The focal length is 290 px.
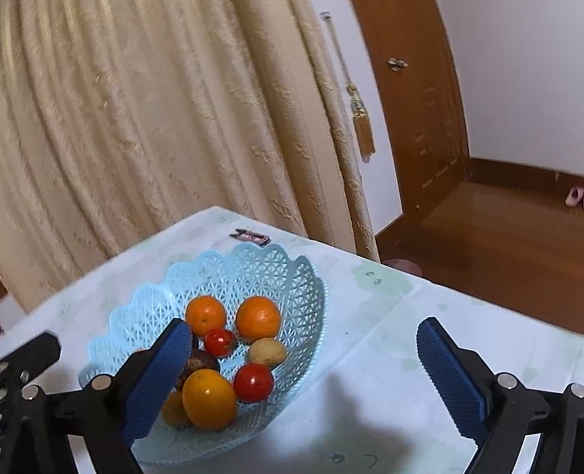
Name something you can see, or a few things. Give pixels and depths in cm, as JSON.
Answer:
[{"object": "pale round fruit", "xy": [267, 352], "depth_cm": 19.3}, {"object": "light blue lattice basket", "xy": [276, 277], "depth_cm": 25.6}, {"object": "wooden door", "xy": [404, 74], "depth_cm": 132.7}]

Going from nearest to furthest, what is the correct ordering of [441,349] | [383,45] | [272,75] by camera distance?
[441,349] < [272,75] < [383,45]

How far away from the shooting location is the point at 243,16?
0.717m

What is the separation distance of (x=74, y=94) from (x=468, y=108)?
2352mm

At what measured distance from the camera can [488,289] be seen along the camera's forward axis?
108.8 cm

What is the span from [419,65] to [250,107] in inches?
49.21

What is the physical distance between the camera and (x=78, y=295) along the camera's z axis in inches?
17.36

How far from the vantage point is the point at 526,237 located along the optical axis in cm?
124.8

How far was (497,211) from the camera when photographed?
154.5 centimetres

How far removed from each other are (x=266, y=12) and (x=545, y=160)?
2.019m

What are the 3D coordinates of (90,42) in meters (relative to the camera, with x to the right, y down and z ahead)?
(-0.510, -0.489, 0.471)

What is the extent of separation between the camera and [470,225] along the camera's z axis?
60.17 inches

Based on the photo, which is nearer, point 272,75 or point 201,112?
point 201,112

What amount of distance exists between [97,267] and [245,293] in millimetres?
683

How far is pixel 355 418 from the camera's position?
150 millimetres

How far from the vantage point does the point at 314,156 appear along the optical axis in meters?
0.906

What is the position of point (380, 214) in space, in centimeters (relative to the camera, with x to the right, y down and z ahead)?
(44.1, -11.4, 140.7)

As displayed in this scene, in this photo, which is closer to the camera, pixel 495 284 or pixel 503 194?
pixel 495 284
